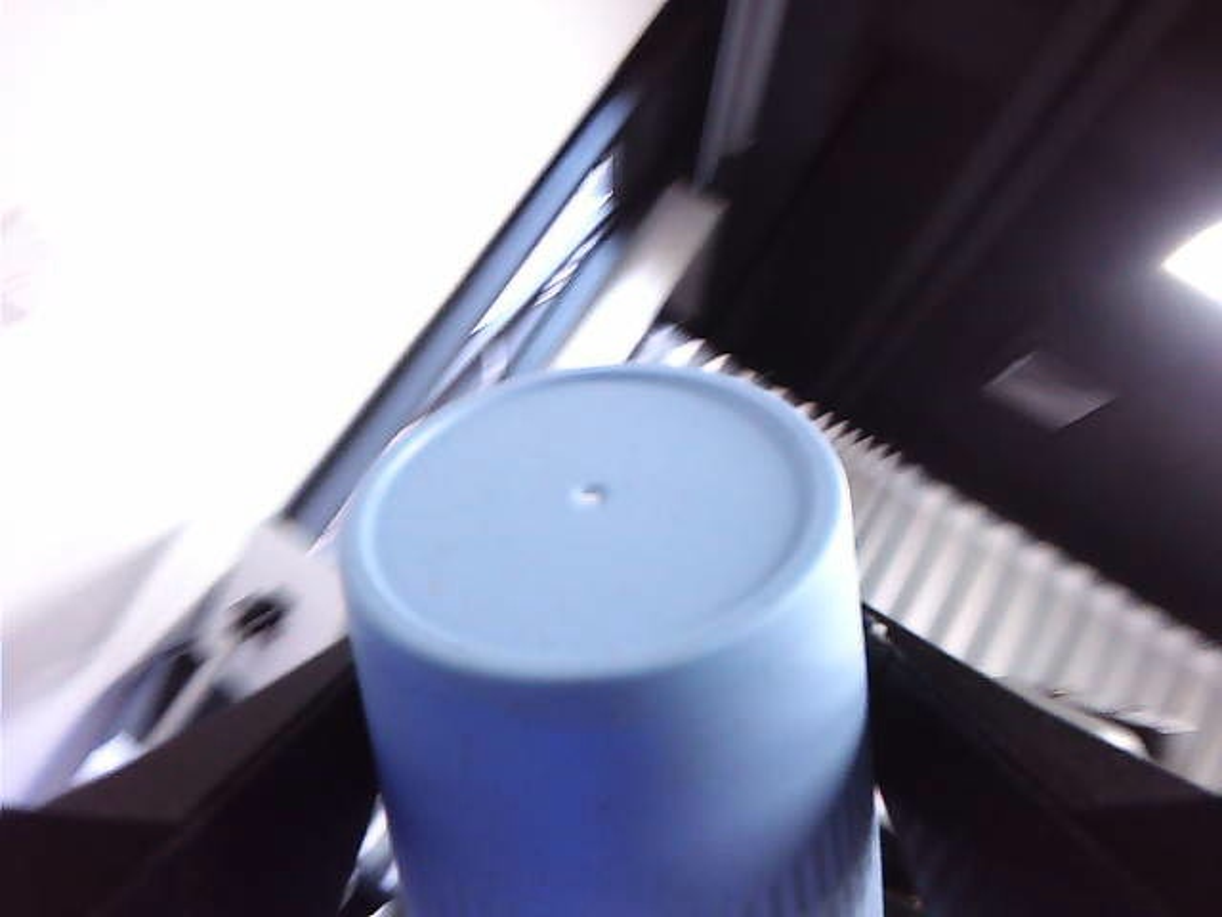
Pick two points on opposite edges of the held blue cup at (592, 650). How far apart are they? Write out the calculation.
Physical span: about 5.4 cm
Edges: (357, 667), (863, 632)
Apparent span = sqrt((863 - 357)^2 + (667 - 632)^2) = 507 px
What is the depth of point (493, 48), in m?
1.262
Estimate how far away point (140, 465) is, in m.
1.053
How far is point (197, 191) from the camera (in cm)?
92.7
